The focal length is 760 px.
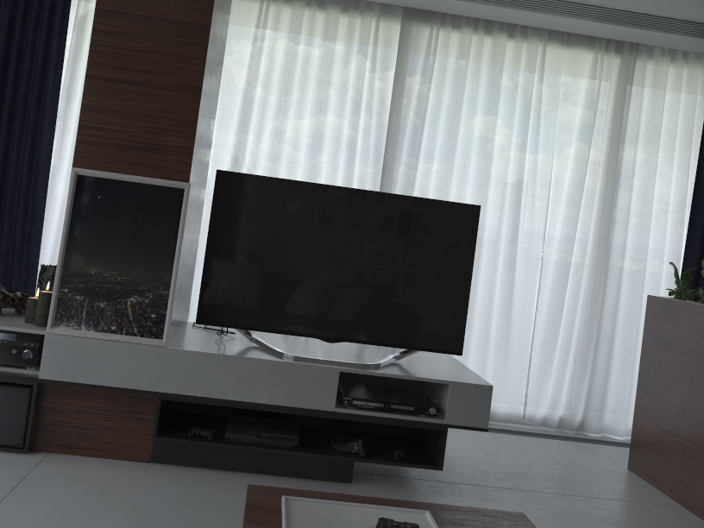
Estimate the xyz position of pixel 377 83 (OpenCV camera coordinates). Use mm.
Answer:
(165, -1166, 4847)

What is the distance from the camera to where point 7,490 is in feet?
9.17

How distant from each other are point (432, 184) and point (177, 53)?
7.05 feet

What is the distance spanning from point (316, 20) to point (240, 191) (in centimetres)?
186

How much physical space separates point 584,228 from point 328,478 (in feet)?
8.38

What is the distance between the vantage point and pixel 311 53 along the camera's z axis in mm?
4791

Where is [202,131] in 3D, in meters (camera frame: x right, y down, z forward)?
(-0.69, -0.61, 3.48)

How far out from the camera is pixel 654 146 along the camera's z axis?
4962 mm

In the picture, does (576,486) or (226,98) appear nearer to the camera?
(576,486)

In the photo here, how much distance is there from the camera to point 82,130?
320cm

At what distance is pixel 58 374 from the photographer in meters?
3.19

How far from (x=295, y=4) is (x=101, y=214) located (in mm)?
2192

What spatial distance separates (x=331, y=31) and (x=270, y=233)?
6.15 ft

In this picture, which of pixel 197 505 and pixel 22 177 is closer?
pixel 197 505

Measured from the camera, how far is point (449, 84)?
192 inches

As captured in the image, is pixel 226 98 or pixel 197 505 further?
pixel 226 98

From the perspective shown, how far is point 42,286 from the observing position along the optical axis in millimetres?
3332

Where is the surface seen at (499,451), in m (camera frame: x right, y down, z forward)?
(0.81, 1.03, 4.31)

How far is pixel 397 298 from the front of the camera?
3.53 m

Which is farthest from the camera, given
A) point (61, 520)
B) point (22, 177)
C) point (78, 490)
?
point (22, 177)

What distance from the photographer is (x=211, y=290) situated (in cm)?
344

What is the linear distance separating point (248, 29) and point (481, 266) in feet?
6.99

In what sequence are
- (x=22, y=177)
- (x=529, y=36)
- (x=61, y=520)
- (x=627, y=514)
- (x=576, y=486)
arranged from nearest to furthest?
(x=61, y=520) < (x=627, y=514) < (x=576, y=486) < (x=22, y=177) < (x=529, y=36)
